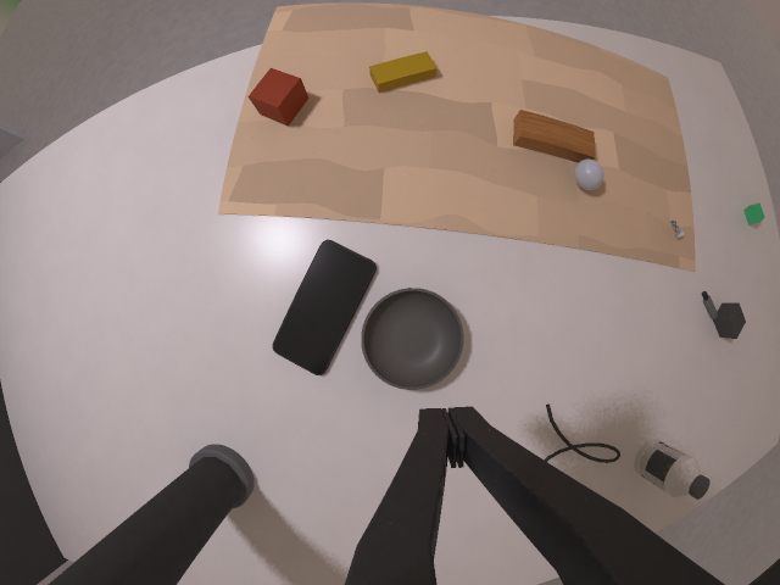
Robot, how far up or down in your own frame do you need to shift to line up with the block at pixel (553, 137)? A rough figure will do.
Up 24cm
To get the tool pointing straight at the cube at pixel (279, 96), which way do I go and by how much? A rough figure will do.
Left 16cm; up 28cm
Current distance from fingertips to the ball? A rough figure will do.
36cm
